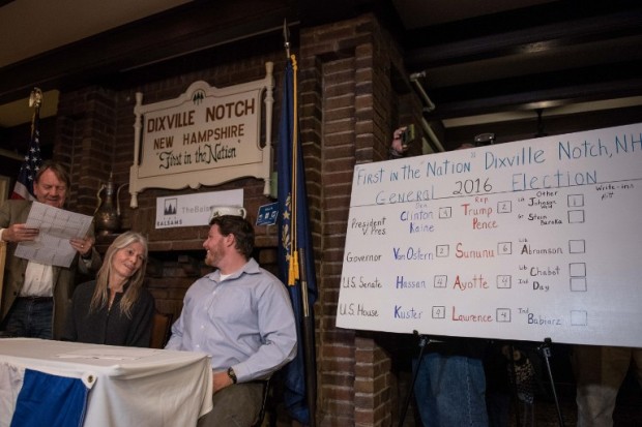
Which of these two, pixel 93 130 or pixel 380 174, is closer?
pixel 380 174

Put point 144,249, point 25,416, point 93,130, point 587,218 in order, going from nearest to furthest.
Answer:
1. point 25,416
2. point 587,218
3. point 144,249
4. point 93,130

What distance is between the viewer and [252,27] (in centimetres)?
279

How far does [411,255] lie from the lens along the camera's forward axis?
7.18ft

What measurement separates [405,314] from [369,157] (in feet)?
2.90

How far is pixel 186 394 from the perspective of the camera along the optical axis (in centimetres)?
143

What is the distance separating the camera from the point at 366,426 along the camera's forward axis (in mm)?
2293

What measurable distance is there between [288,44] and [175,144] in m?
1.25

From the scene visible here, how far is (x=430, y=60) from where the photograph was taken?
3.05 meters

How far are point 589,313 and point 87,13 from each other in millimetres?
3322

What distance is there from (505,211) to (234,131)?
175cm

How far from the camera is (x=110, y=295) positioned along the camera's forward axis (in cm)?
213

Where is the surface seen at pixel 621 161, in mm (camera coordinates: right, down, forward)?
(1225, -211, 1857)

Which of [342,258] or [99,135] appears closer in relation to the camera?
[342,258]

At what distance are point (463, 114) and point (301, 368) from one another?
2.72 meters

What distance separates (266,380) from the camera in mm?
1953

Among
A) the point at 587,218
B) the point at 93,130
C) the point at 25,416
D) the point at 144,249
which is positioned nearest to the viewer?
the point at 25,416

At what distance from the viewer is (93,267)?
2.62m

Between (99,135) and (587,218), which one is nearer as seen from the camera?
(587,218)

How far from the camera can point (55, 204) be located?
8.32 ft

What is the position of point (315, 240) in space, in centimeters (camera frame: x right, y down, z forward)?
(-3, 15, 254)

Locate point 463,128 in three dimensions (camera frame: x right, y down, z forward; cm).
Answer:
(156, -93, 501)

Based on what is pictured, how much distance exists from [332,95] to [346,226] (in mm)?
791
